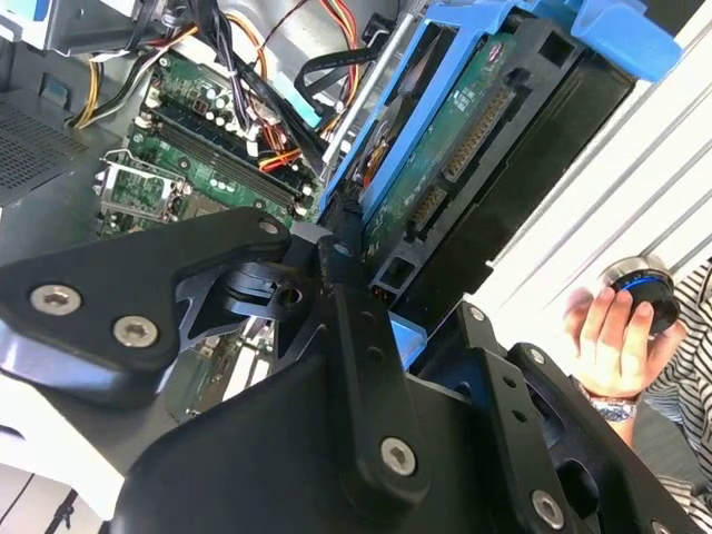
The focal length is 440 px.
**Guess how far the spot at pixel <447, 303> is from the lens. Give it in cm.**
12.6 cm

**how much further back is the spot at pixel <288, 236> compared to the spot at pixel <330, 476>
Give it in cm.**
4.7 cm

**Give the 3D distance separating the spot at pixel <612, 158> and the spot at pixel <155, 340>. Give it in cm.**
43.4 cm

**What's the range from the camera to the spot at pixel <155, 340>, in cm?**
6.6 cm

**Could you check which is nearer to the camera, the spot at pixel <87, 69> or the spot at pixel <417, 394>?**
The spot at pixel <417, 394>

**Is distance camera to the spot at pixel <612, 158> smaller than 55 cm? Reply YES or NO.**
YES

